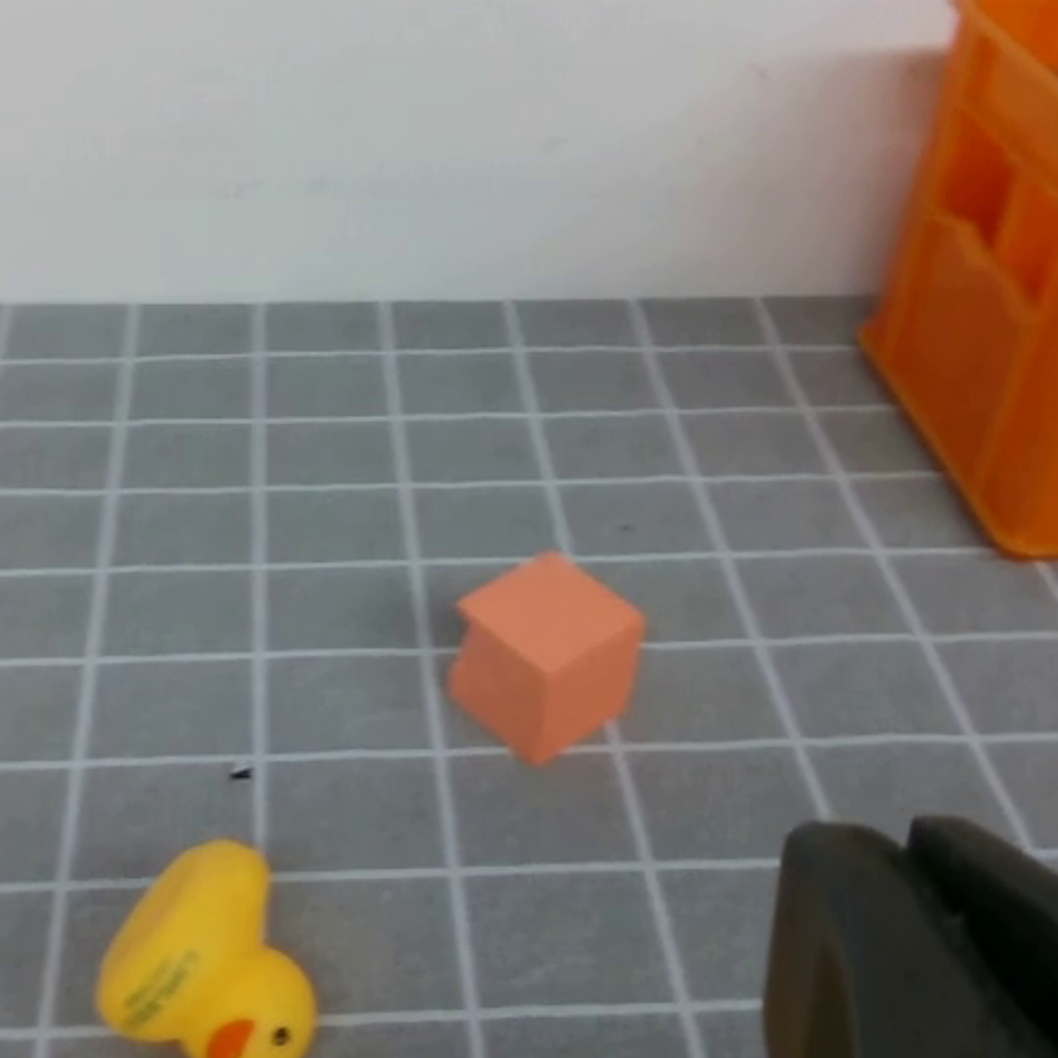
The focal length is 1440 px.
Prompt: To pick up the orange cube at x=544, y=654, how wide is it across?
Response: 56 mm

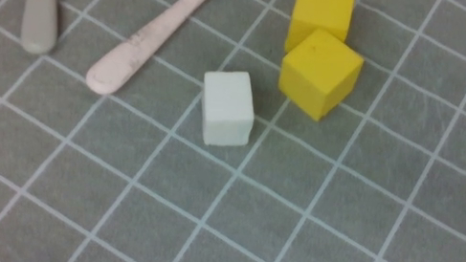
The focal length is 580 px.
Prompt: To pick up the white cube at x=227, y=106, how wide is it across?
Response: 29 mm

